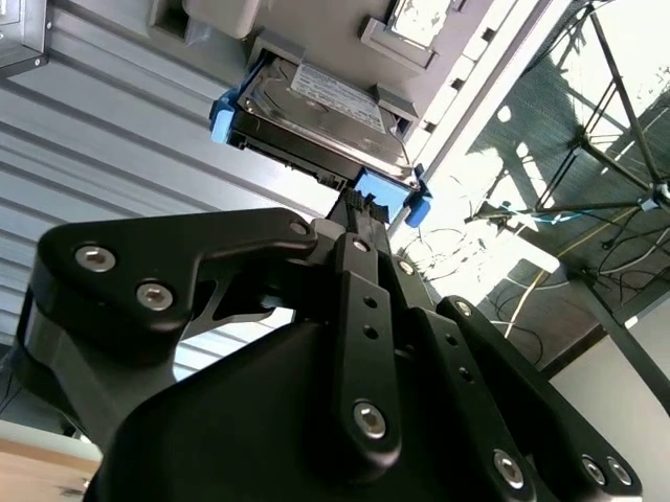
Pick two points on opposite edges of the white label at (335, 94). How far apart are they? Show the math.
Actual span: about 6.1 cm
Edge pixels: (295, 75), (381, 117)
Apparent span = sqrt((381 - 295)^2 + (117 - 75)^2) = 96 px
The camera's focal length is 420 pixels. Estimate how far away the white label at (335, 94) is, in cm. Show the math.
Distance = focal length * actual span / apparent span = 420 * 6.1 / 96 = 26.7 cm
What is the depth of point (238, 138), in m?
0.199
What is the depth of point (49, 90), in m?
0.334
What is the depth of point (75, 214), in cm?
40.0
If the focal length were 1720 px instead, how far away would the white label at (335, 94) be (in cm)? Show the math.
Distance = focal length * actual span / apparent span = 1720 * 6.1 / 96 = 109.3 cm
